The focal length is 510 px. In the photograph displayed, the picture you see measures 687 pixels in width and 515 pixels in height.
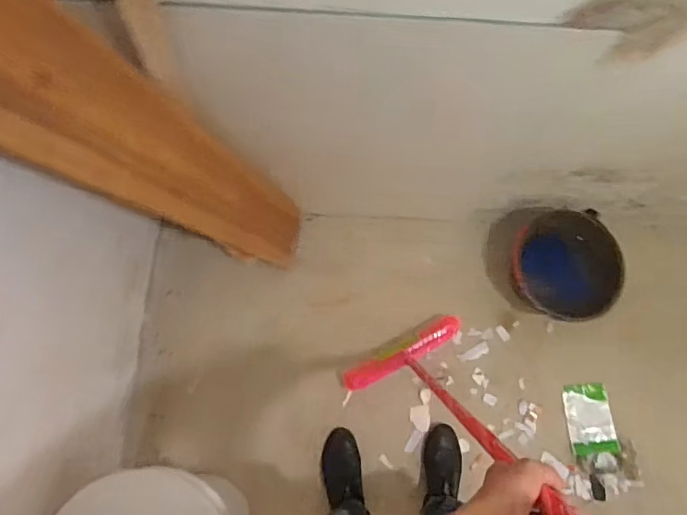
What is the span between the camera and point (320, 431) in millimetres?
1370

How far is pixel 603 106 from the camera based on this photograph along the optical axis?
3.655ft

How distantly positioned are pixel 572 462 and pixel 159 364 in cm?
115.3

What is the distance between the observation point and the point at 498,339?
1412mm

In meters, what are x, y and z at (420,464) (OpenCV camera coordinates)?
(0.205, 0.543, 1.324)

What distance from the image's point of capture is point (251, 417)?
4.525 feet

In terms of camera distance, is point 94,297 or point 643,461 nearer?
point 94,297

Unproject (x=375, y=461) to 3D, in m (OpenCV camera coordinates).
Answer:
(0.088, 0.536, 1.335)

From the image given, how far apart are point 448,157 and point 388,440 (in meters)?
0.769

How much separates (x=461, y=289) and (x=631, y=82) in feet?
2.166

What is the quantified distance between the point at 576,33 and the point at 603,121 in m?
0.206

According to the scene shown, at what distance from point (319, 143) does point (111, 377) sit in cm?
76.4

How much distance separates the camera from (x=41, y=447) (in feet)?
3.250

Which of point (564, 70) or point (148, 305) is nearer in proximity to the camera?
point (564, 70)

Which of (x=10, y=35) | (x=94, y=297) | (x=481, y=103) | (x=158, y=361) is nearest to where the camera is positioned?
(x=10, y=35)

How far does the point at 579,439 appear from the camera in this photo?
1372 millimetres

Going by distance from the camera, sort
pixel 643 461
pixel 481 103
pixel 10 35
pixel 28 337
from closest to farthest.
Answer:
pixel 10 35 → pixel 28 337 → pixel 481 103 → pixel 643 461

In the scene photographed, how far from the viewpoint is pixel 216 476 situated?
129.7cm

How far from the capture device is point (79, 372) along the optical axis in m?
1.077

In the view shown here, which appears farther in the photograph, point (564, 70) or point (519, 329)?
point (519, 329)

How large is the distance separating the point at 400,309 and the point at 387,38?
0.706 m

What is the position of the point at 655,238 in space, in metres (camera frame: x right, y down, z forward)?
(1.012, -0.061, 1.590)

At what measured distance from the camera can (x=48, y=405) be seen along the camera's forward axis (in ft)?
3.282
